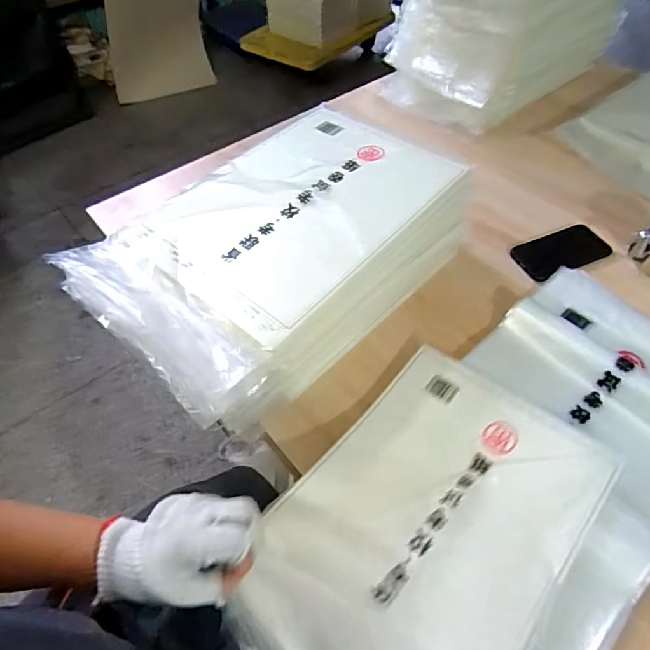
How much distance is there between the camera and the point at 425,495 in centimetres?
51.1

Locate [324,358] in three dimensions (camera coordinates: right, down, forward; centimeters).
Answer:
(0.0, 4.4, 62.0)

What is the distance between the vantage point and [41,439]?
152.0 cm

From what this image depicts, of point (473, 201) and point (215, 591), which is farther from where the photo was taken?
point (473, 201)

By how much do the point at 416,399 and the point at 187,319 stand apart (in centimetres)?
29.2

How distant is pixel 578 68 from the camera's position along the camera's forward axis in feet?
3.343

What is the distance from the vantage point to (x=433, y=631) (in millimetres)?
424

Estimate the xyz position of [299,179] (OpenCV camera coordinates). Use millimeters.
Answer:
(-33, -193, 619)

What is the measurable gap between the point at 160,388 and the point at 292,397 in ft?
3.647

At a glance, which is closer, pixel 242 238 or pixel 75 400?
pixel 242 238

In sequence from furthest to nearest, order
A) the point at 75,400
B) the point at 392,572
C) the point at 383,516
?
the point at 75,400 → the point at 383,516 → the point at 392,572

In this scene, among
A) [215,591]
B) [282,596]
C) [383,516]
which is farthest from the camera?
[383,516]

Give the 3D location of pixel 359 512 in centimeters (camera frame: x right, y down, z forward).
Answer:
(3.7, 19.9, 49.5)

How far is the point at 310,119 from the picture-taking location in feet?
2.380

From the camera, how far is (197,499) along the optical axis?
382 mm

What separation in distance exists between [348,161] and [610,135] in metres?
0.547

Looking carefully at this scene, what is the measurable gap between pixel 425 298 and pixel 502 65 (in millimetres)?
475

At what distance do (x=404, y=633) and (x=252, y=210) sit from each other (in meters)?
0.479

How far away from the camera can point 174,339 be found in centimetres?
44.7

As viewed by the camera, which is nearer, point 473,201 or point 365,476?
point 365,476

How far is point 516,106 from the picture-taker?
0.980m

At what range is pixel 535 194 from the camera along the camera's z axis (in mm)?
835

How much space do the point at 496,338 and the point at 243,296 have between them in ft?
1.155
